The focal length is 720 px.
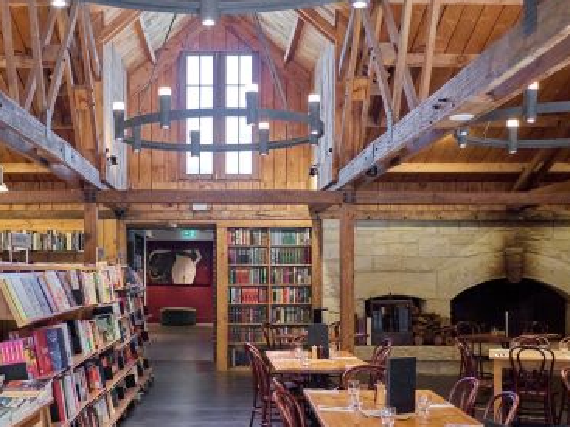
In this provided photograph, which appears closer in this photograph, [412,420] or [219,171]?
[412,420]

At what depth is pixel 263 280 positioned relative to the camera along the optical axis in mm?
13479

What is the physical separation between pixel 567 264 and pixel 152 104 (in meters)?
8.33

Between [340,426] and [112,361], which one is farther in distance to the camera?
[112,361]

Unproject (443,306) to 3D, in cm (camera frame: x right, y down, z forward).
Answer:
(294, 176, 1370)

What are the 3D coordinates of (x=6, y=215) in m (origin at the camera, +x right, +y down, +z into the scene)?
(-5.36, 0.02, 13.49)

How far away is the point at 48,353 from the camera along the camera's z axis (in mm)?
4974

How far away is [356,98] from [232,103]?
14.2 feet

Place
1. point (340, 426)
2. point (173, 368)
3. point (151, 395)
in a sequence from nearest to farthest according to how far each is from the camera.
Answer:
point (340, 426), point (151, 395), point (173, 368)

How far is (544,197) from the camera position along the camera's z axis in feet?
37.4

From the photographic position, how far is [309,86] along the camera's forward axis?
13.9m

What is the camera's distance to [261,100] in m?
13.9

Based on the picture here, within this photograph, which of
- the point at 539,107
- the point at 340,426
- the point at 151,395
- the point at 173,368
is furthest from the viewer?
the point at 173,368

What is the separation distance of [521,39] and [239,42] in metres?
10.2

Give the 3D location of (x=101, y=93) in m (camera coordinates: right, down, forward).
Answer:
(-2.79, -1.81, 10.89)

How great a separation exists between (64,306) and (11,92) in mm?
2434

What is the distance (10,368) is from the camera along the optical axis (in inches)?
177

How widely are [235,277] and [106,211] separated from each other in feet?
8.89

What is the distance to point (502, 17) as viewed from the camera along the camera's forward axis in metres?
10.5

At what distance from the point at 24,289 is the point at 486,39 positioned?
27.2 ft

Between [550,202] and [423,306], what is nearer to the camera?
[550,202]

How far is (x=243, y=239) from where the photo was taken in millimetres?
13504

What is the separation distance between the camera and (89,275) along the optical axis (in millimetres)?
6969
